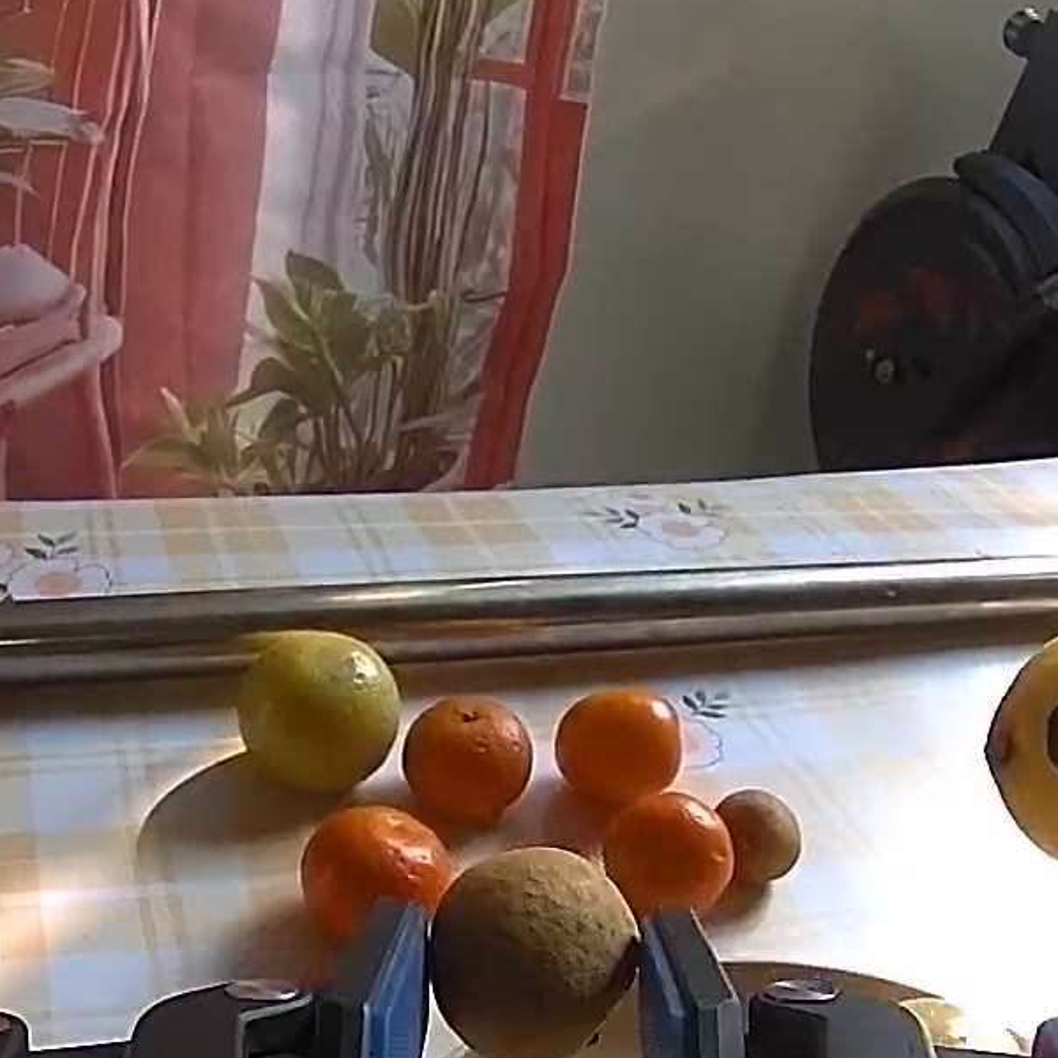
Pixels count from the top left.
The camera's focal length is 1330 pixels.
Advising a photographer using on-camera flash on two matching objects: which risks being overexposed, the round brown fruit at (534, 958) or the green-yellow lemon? The round brown fruit.
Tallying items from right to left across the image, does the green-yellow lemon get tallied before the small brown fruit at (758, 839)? No.
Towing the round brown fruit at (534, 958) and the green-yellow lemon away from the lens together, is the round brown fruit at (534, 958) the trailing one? Yes.
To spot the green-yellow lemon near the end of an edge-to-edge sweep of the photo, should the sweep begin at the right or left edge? Right.
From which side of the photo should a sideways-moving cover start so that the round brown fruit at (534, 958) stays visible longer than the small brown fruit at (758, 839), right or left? Right.
